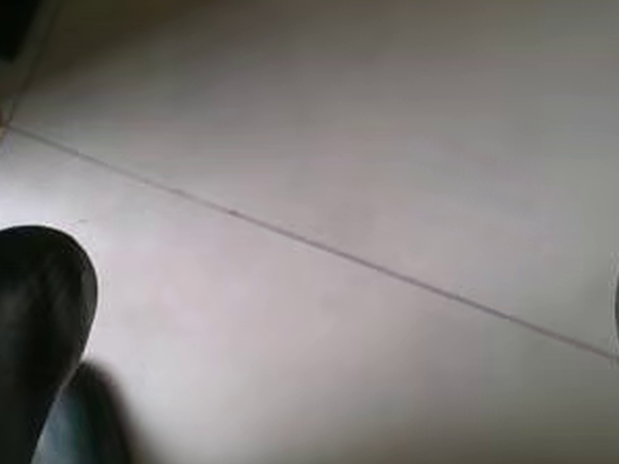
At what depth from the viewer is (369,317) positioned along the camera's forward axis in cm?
65.7

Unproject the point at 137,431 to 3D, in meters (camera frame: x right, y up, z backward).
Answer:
(-0.130, -0.151, -0.631)

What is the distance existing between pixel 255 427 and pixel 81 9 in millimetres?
355

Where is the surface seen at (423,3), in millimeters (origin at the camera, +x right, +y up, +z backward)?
(100, 202, -739)

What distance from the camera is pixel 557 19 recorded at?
766 mm

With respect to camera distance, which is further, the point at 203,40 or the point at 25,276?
the point at 203,40

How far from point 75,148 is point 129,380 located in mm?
183

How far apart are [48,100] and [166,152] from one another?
0.100 m

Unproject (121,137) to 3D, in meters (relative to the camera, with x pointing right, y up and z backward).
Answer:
(-0.148, 0.074, -0.650)

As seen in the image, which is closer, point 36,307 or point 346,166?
point 36,307

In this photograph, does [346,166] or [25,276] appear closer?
[25,276]

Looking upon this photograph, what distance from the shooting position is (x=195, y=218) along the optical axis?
0.650 meters

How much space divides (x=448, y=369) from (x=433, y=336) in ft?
0.092

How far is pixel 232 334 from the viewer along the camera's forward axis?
64.4 cm

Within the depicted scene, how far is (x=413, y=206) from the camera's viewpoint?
67.4cm

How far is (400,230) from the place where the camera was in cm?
67.0

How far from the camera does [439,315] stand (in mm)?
664

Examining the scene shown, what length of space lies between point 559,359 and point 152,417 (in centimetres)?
32.4

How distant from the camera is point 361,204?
2.192ft

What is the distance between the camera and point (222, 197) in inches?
25.81

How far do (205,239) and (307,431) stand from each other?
0.167m
